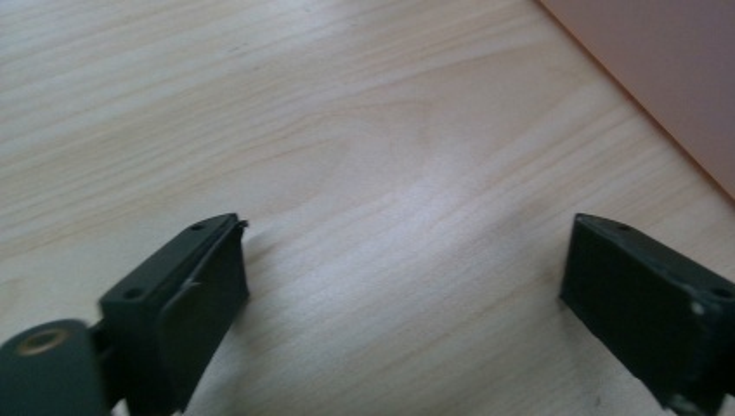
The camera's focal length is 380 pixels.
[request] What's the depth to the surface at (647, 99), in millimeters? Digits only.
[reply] 117
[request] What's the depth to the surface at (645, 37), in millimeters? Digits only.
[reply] 108
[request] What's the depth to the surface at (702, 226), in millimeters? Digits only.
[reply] 110
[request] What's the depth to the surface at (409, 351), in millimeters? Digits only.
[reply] 98
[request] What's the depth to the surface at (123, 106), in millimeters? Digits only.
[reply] 120
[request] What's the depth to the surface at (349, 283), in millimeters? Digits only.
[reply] 103
